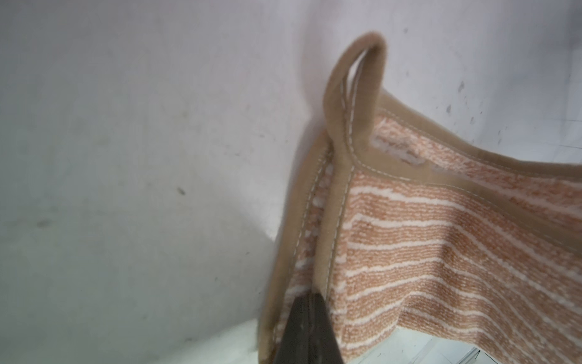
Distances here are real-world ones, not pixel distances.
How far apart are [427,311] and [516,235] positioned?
64mm

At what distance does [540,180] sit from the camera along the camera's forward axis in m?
0.106

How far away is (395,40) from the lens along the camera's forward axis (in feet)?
0.257

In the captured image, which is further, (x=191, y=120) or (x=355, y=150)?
(x=355, y=150)

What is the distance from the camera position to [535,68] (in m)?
0.156

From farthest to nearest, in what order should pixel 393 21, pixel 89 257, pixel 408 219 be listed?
pixel 408 219
pixel 393 21
pixel 89 257

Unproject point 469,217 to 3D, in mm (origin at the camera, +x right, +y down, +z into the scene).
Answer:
(98, 18, 116)

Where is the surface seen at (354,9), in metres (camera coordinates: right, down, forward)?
(0.020, -0.050, 0.066)

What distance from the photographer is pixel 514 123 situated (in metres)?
0.170

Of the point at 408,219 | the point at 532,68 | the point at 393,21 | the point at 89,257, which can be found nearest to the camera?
the point at 89,257

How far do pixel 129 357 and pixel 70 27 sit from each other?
8.5cm

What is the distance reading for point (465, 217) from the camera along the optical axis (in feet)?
0.381

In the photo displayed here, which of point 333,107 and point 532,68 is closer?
point 333,107

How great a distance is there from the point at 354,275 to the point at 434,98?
88 mm

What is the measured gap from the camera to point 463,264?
0.399ft

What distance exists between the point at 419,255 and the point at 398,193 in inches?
1.83

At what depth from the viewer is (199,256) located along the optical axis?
0.069 meters

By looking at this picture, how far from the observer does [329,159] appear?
0.078m

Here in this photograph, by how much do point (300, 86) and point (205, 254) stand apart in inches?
2.30

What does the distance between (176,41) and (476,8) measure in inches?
5.10

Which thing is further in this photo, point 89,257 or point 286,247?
point 286,247

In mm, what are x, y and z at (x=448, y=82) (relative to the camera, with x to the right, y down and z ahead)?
(79, -46, 105)

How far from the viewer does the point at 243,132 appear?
62 millimetres
